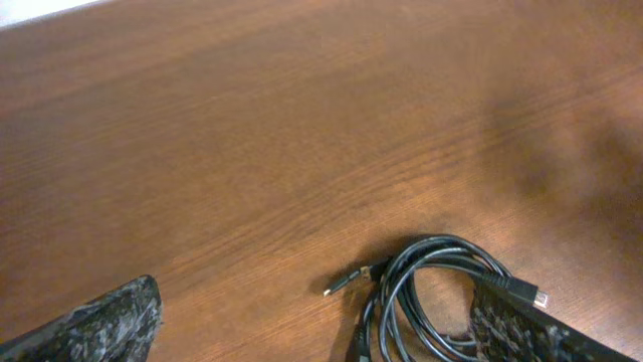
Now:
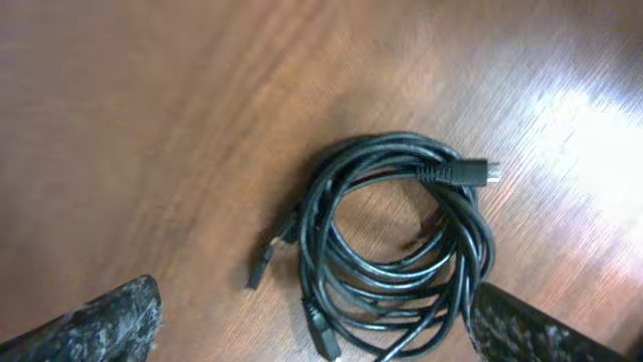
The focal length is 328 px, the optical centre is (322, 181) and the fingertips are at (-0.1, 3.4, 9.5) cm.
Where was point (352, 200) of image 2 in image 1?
[425, 278]
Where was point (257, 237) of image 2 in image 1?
[348, 264]
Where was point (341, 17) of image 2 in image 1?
[464, 173]
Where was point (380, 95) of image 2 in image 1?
[471, 224]
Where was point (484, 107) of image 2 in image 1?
[543, 269]
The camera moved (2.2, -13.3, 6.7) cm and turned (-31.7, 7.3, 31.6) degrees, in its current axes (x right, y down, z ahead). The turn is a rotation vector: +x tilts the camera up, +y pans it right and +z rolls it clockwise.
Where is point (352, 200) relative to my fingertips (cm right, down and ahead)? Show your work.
Match in image 1: (425, 278)
Lens distortion: small
Corrected for the turn = (425, 278) rotated by (31.7, -7.3, -31.6) degrees = (369, 42)
Disparity in y = 42 - 200 = -158 px
Pixels from centre = 42 - 181 = -139 px
Depth = (focal length * move down - pixels from centre * move ahead) / disparity = (328 * (-13.3) - (-139) * 6.7) / (-158) = (-4362.4 - (-931.3)) / (-158) = -3431.1 / (-158) = 21.7 cm
Right of the camera = (x - centre x) * depth / focal length = (352 - 322) * 21.7 / 328 = 2.0 cm
Down from the camera = (y - centre y) * depth / focal length = (200 - 181) * 21.7 / 328 = 1.3 cm
From the fingertips = (right, down, depth) - fingertips = (2.0, 1.3, 21.7) - (-0.1, 3.4, 9.5) = (2.1, -2.1, 12.2) cm
Between the fingers? no
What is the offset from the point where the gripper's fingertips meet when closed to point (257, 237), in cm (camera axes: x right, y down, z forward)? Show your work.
Match in image 1: (348, 264)
Lens distortion: small
Corrected for the turn = (348, 264) rotated by (31.7, -7.3, -31.6) degrees = (297, 72)
Disparity in y = 72 - 237 = -165 px
Pixels from centre = 72 - 181 = -109 px
Depth = (focal length * move down - pixels from centre * move ahead) / disparity = (328 * (-13.3) - (-109) * 6.7) / (-165) = (-4362.4 - (-730.3)) / (-165) = -3632.1 / (-165) = 22.0 cm
Right of the camera = (x - centre x) * depth / focal length = (257 - 322) * 22.0 / 328 = -4.4 cm
Down from the camera = (y - centre y) * depth / focal length = (237 - 181) * 22.0 / 328 = 3.8 cm
From the fingertips = (right, down, depth) - fingertips = (-4.4, 3.8, 22.0) - (-0.1, 3.4, 9.5) = (-4.3, 0.4, 12.5) cm
Between the fingers? no
